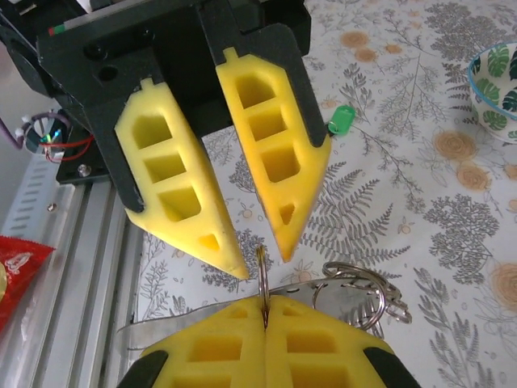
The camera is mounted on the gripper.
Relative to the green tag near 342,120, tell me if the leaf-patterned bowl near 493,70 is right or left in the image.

right

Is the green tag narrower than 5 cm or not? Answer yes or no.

yes

